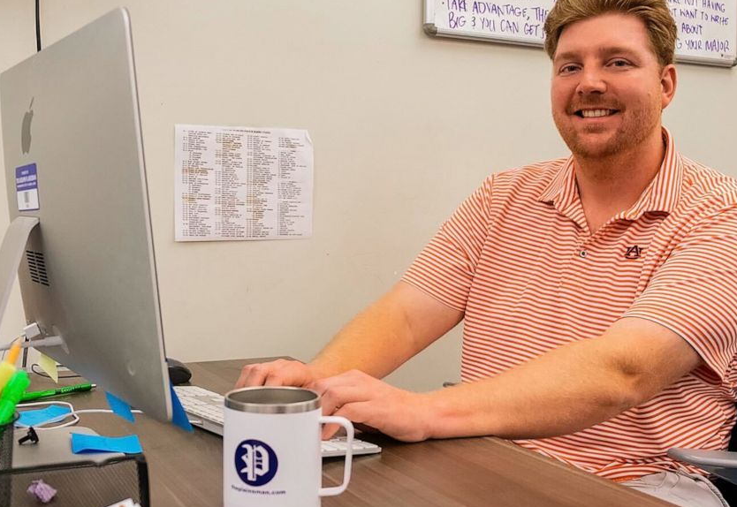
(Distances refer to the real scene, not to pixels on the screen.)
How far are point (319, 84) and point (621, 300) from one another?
2.82ft

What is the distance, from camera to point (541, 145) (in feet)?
6.72

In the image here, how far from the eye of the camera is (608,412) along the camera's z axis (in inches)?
42.6

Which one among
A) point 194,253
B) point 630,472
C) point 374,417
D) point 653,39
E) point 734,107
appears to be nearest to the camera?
point 374,417

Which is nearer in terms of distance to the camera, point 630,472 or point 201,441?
point 201,441

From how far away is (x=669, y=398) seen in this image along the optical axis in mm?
1222

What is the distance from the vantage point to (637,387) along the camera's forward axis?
1.08 meters

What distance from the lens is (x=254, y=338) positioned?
1801 mm

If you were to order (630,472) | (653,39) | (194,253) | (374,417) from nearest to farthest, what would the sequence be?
(374,417), (630,472), (653,39), (194,253)

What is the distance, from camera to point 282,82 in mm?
1775

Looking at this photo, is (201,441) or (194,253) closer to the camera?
(201,441)

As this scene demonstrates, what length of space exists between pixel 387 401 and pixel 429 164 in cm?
107

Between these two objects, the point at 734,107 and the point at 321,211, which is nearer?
the point at 321,211

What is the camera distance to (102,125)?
2.23 ft

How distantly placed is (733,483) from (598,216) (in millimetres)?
479

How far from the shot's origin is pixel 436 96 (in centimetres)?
192

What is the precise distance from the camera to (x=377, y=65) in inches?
73.3

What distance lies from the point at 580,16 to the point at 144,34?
2.80 ft

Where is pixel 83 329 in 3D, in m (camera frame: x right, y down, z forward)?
(-0.28, 0.07, 0.80)

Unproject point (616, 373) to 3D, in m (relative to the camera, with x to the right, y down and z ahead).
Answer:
(0.32, 0.16, 1.06)

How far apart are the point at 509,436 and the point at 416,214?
966 millimetres

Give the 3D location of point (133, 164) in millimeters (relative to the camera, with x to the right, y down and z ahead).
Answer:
(-180, -68, 635)

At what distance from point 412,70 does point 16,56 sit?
84cm
